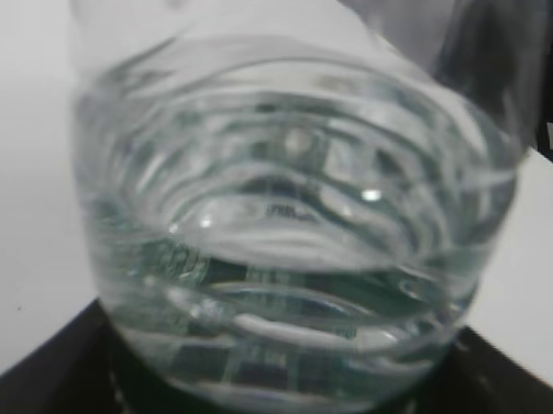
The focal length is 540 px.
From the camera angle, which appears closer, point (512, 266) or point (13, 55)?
point (512, 266)

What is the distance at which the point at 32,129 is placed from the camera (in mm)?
254

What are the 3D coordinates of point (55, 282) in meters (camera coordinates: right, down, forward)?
(-0.073, 0.025, 0.178)

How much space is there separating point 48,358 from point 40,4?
38.6 centimetres

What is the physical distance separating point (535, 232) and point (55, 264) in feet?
0.620

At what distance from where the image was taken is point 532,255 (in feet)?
0.715

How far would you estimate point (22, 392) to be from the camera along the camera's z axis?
76 mm

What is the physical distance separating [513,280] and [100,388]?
16.1 cm

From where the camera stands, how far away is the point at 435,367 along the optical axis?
0.095 metres

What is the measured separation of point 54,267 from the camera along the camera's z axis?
7.23 inches

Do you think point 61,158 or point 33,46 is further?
point 33,46

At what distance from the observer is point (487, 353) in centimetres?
9.1

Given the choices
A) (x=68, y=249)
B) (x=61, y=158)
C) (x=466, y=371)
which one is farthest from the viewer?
(x=61, y=158)

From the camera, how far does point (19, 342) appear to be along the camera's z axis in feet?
0.521

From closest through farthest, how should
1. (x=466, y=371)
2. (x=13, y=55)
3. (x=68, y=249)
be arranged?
(x=466, y=371) → (x=68, y=249) → (x=13, y=55)

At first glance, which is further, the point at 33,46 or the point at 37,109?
the point at 33,46

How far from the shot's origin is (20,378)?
80 millimetres

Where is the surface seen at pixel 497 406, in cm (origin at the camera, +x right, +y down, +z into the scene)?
(2.9, 2.7, 7.5)

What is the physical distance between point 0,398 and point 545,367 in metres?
0.158

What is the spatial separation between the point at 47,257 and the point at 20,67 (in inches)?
6.70

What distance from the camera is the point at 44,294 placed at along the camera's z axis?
17.4cm

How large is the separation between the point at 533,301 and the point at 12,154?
0.218 m

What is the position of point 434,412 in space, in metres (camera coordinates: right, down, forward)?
(0.027, 0.035, 0.096)
